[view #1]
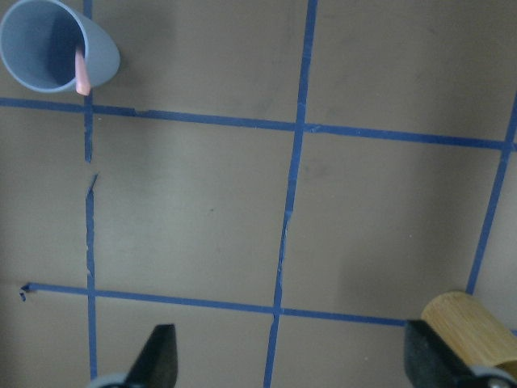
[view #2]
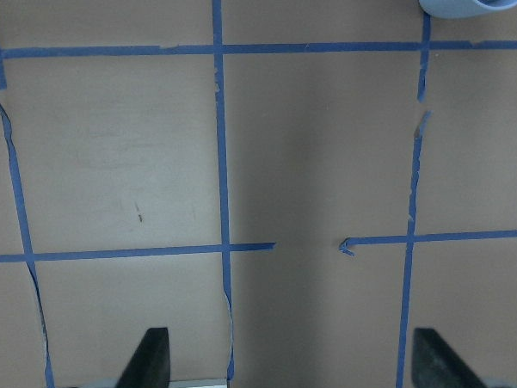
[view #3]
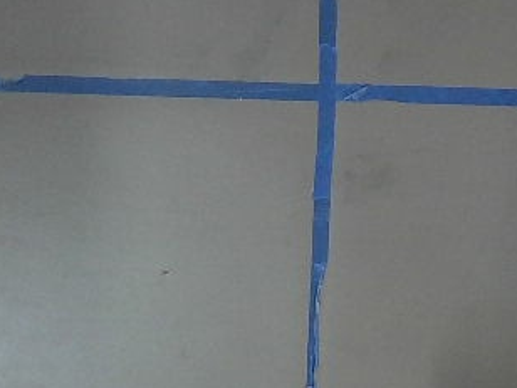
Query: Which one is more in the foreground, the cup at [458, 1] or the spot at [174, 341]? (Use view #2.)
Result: the cup at [458, 1]
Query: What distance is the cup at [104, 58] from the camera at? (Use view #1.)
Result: about 363 mm
